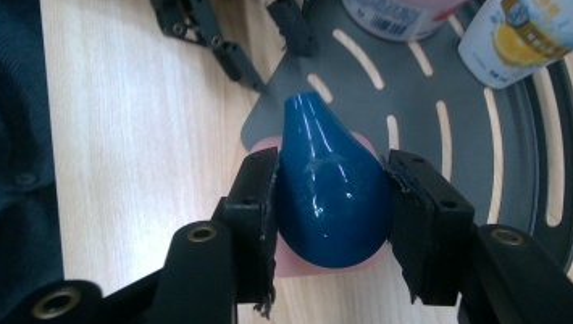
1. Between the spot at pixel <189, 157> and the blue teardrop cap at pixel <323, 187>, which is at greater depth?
the spot at pixel <189, 157>
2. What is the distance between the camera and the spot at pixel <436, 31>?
0.266 m
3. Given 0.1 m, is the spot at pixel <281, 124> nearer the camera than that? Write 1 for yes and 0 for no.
0
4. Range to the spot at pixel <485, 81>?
0.257 m
